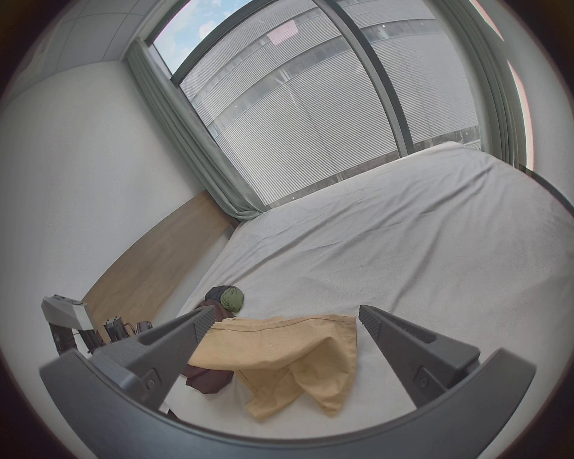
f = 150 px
(1) Can you tell if the point at (x=377, y=144) is closer to the camera than the point at (x=156, y=295)? True or false?
Solution: false
(2) How far from the point at (x=284, y=231) is the point at (x=326, y=355) (cm)? Roughly is fine.
Solution: 71
(3) How long would a straight line from the point at (x=258, y=363) to the point at (x=377, y=144) be (cm)? Roughly is fine.
Solution: 140
(4) How much distance lies between the point at (x=345, y=230) and the point at (x=219, y=196), point to point (cm)? Roughly is fine.
Solution: 112
(5) Please tell me the depth of the point at (x=284, y=231) as seen from the camera. Answer in cm. Roughly is fine.
Solution: 90
